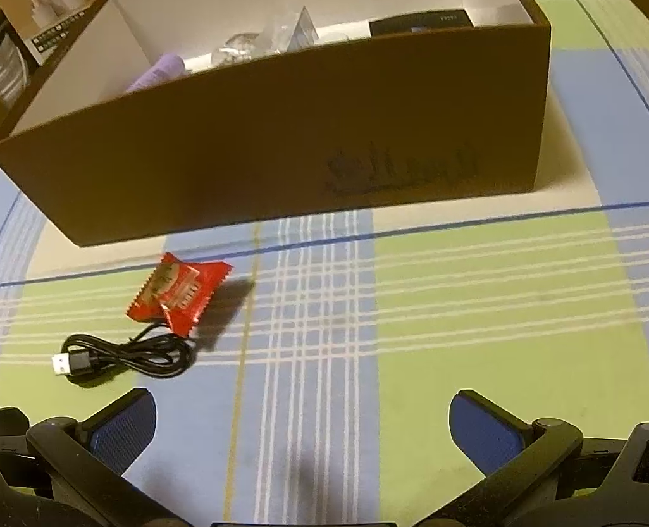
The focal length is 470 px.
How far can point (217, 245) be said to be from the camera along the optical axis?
313mm

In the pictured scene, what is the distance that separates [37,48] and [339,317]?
20.11 inches

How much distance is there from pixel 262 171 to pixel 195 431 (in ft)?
0.506

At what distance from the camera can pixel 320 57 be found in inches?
8.07

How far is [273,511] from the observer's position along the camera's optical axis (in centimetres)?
20.9

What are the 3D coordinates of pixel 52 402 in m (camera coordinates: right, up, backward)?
(-0.185, -0.094, -0.274)

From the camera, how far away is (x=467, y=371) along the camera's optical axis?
0.228 metres

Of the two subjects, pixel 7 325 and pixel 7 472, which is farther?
pixel 7 325

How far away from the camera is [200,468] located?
22.9 cm

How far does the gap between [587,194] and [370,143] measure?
0.144 m

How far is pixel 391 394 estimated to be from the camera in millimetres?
231

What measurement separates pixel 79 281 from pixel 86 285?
1.1 cm

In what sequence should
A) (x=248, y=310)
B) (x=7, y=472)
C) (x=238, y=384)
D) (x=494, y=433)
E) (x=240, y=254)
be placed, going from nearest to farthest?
(x=7, y=472)
(x=494, y=433)
(x=238, y=384)
(x=248, y=310)
(x=240, y=254)

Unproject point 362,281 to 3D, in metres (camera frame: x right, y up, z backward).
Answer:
(0.022, -0.010, -0.272)

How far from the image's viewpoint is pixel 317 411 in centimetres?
23.5

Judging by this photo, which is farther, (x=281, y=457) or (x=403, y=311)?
(x=403, y=311)

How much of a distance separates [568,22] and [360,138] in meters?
0.295

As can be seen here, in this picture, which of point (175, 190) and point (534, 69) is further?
point (175, 190)

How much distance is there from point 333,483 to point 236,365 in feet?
0.290

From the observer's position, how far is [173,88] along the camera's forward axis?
0.220 meters

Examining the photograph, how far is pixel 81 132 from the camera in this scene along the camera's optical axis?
0.243 metres

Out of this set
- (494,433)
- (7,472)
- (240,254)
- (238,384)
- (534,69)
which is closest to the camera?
(7,472)

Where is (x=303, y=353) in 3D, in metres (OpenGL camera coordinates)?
(-0.011, -0.049, -0.255)
